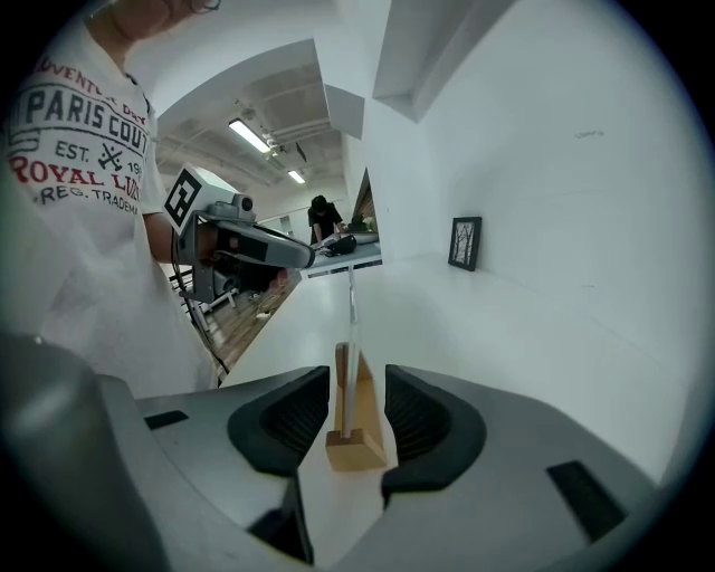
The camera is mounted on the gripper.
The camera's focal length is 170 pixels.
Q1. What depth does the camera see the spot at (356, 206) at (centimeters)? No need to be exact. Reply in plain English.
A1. From where the picture was taken, the spot at (356, 206) is about 336 cm away.

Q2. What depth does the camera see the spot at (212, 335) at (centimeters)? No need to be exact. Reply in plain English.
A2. From where the picture was taken, the spot at (212, 335) is about 184 cm away.

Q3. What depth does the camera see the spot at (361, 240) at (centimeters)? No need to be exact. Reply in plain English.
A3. From where the picture was taken, the spot at (361, 240) is about 159 cm away.

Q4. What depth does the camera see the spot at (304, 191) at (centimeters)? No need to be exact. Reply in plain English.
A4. From where the picture was taken, the spot at (304, 191) is about 424 cm away.

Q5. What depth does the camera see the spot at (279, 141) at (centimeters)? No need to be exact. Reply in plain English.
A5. From where the picture was taken, the spot at (279, 141) is about 241 cm away.

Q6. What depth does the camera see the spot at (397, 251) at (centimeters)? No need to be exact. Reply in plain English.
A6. From where the picture was taken, the spot at (397, 251) is about 69 cm away.

